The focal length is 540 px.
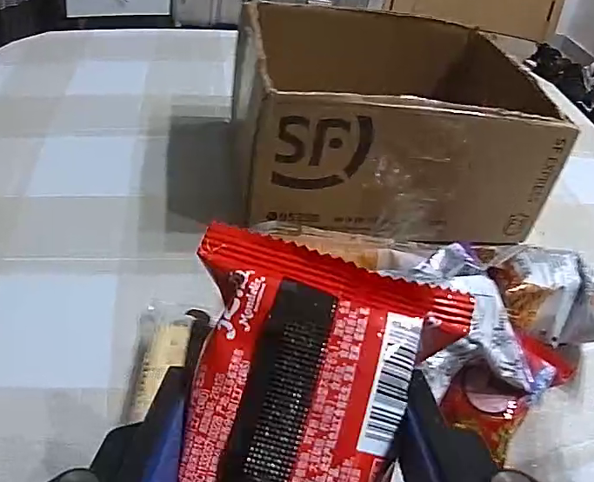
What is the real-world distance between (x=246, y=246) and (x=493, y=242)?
28.6 centimetres

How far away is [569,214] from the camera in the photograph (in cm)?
41.8

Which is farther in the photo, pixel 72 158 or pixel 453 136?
pixel 72 158

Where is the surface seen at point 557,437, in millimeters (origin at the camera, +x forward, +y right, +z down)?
(253, 142, 106)

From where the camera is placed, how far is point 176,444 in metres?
0.099

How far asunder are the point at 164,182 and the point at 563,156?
10.82 inches

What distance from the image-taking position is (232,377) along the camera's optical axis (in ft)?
0.357

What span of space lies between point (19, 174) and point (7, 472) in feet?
0.777

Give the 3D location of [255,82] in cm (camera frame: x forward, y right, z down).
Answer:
(31.1, -2.5, -9.4)

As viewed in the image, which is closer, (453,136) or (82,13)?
(453,136)

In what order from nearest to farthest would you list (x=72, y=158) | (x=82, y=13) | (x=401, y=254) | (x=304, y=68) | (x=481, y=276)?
(x=481, y=276) → (x=401, y=254) → (x=72, y=158) → (x=304, y=68) → (x=82, y=13)

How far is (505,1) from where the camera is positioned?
2.357 meters

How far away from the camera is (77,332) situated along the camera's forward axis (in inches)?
10.56

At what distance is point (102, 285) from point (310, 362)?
0.719 feet

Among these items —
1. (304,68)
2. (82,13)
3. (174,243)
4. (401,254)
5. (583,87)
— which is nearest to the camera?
(401,254)

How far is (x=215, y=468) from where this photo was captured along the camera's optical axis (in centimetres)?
10.1

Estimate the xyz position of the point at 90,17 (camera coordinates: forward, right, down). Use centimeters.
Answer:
(165.1, -71.3, -77.4)

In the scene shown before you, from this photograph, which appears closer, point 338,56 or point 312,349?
point 312,349

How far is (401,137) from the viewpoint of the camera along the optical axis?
30.0 centimetres

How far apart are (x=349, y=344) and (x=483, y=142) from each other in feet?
0.777

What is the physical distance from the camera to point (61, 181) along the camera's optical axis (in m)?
0.363

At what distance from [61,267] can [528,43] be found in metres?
2.713

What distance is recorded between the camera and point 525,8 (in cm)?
239.4
